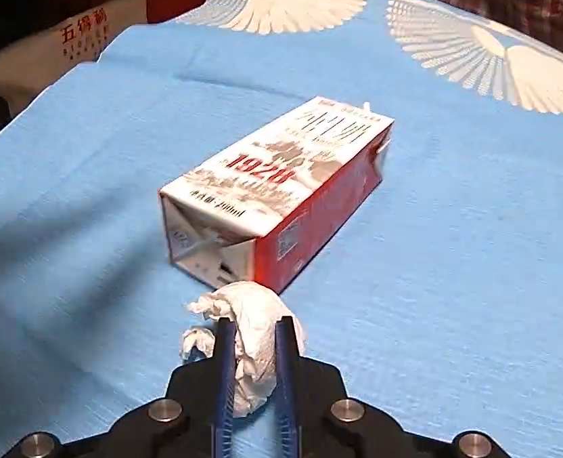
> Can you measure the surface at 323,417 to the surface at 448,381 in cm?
Around 8.1 centimetres, point to point.
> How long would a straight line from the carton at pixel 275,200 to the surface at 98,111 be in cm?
I'd say 19.7 centimetres.
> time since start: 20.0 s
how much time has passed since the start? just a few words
20.0 s
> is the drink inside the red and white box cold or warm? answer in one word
unknown
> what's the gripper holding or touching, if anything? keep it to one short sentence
its fingers are around a crumpled white wad that looks like tissue, though it's hard to tell if they're gripping it firmly.
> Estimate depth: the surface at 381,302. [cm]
Looks like 16.4 centimetres.
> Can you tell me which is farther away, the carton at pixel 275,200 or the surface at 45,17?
The surface at 45,17 is the more distant one.
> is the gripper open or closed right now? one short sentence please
it's partly open, with a narrow gap between its two fingers.
